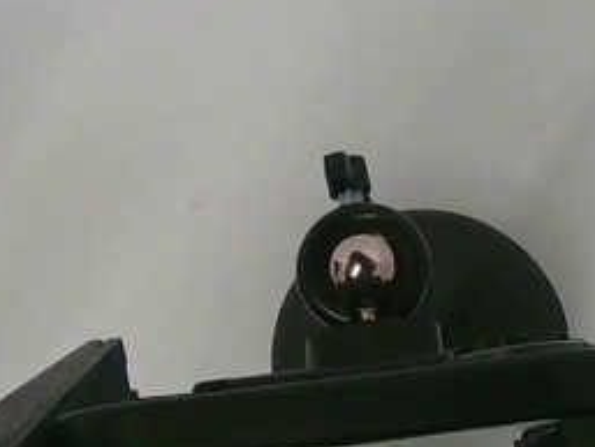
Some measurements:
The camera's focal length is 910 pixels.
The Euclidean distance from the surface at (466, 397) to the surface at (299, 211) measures 11.0 inches.
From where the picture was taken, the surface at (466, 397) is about 4.3 inches away.
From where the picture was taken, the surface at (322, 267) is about 7.7 inches away.
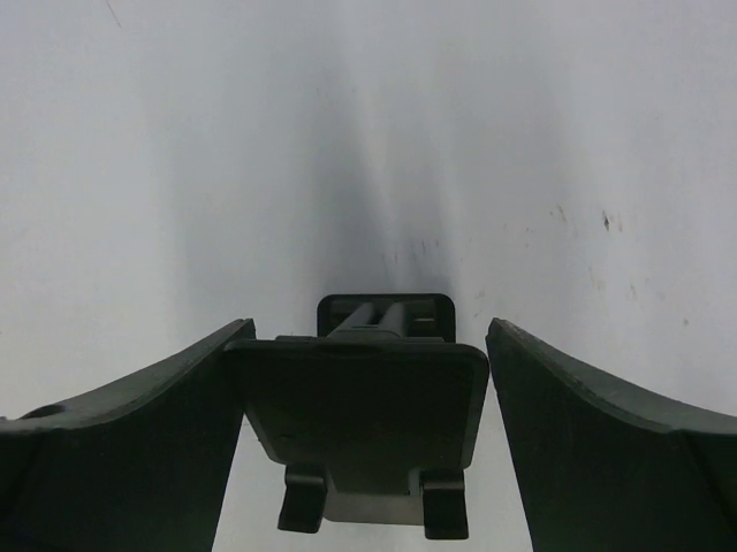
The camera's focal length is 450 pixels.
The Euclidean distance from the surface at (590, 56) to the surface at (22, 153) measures 12.8 inches.
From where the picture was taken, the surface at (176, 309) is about 9.8 inches away.
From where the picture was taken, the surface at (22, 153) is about 10.4 inches away.
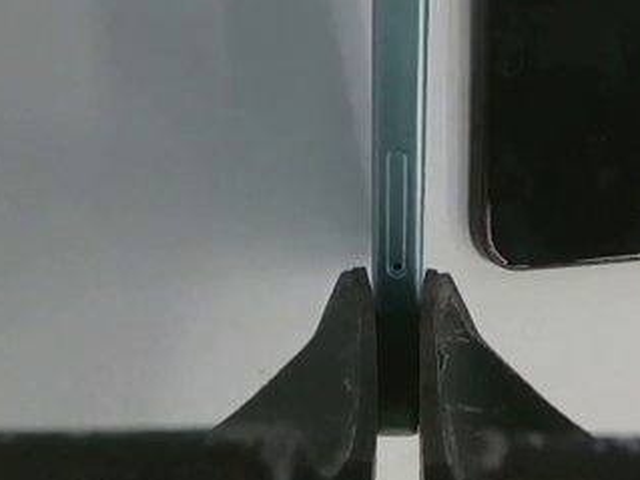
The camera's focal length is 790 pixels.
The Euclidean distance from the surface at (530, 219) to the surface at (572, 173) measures 0.7 inches.
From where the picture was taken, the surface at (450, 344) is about 4.1 inches away.
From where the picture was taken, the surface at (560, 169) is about 8.1 inches away.
